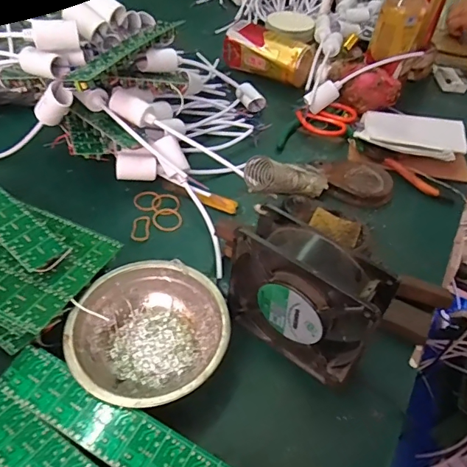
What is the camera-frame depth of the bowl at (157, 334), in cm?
36.8
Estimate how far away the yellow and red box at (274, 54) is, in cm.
71.3
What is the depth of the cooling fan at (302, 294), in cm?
35.7
